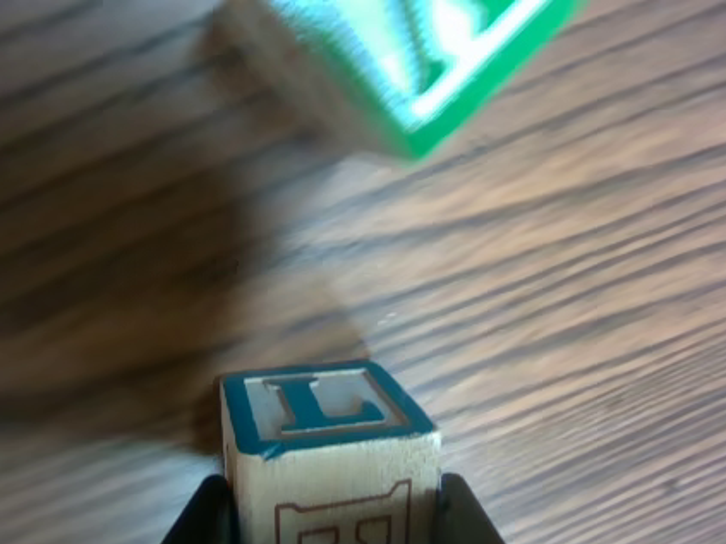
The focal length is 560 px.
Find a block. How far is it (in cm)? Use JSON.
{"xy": [332, 440], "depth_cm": 7.9}
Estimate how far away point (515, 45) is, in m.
0.065
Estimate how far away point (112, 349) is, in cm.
9.5
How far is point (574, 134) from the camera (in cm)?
10.5
